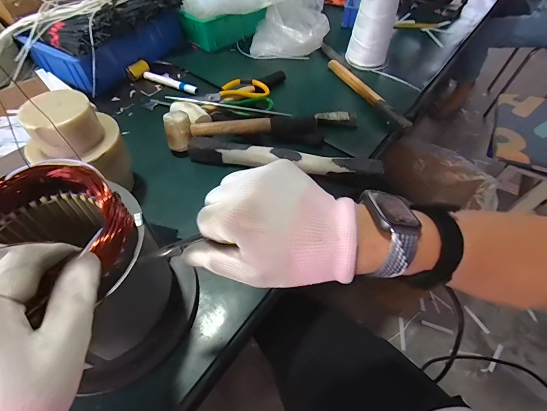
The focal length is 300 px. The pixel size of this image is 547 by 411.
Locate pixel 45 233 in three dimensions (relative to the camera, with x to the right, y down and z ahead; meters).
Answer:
(-0.225, 0.028, 0.298)

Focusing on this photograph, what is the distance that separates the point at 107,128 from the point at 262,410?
900 millimetres

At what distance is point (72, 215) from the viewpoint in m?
0.31

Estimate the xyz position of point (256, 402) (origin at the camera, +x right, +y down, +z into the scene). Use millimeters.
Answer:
(-53, 598, 920)

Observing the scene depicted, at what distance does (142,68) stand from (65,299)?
64.2cm

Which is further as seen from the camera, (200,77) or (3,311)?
(200,77)

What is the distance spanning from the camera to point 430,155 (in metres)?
0.99

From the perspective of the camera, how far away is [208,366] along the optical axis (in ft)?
1.13

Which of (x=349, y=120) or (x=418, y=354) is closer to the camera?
(x=349, y=120)

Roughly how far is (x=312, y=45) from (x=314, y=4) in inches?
11.98

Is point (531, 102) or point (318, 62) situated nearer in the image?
point (318, 62)

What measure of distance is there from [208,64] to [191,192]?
0.40 metres

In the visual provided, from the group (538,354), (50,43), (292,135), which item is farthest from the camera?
(538,354)

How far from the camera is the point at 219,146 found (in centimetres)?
50.0

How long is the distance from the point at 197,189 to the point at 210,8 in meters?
0.47

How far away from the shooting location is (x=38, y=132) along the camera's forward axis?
1.144 feet

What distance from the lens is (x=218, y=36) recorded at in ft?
2.46

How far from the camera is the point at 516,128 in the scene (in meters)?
1.11

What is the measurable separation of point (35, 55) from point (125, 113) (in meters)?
0.26

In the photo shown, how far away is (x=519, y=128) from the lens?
1.10 meters

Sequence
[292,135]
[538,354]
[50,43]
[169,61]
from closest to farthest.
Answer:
[292,135]
[50,43]
[169,61]
[538,354]

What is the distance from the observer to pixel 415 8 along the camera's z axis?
102.1 cm

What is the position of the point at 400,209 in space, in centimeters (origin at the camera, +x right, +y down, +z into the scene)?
(9.6, 0.3, 22.8)
